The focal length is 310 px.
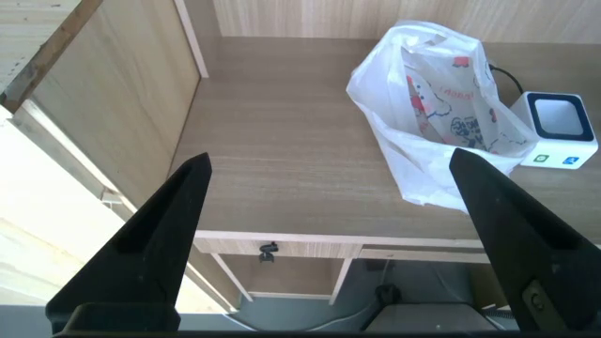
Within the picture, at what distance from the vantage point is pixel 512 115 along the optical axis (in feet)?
1.579

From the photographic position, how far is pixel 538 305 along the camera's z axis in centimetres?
8.2

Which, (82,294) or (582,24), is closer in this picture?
(82,294)

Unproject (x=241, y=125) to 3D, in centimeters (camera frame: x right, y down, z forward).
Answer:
(-10.2, -9.3, 56.2)

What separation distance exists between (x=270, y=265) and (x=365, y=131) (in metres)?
0.633

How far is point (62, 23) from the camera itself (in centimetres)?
29.1

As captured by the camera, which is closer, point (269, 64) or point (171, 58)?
point (171, 58)

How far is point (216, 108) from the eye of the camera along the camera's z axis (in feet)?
1.923

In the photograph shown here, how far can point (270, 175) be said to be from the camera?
50.4cm

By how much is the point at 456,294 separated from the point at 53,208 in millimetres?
1144

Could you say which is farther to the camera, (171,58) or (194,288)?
(194,288)

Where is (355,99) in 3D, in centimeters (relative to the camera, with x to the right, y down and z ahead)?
(9.0, -12.3, 50.0)

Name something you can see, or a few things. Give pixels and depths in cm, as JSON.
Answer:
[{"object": "white plastic shopping bag", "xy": [432, 103], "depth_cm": 57.8}, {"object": "white barcode scanner", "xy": [562, 127], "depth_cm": 48.8}]

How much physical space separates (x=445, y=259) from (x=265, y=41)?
1.903 ft

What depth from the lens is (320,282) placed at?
1001mm

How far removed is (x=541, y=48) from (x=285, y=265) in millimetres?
883

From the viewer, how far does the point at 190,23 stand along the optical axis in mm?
533

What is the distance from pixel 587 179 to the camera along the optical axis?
50.5 centimetres
